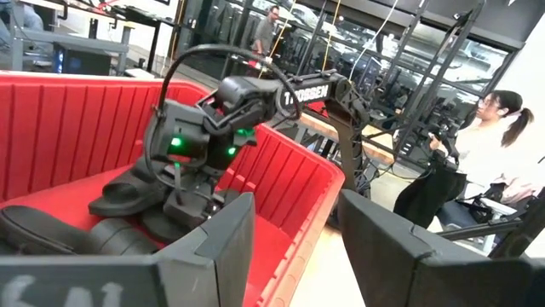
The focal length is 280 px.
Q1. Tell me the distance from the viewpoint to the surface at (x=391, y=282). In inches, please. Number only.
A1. 2.7

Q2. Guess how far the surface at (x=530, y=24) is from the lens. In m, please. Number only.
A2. 3.652

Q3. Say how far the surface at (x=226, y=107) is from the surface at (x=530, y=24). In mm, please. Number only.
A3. 5072

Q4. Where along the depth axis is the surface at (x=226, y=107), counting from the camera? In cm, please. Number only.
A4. 37.4

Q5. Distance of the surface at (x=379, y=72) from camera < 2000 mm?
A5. no

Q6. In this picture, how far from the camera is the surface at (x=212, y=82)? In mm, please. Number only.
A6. 5382

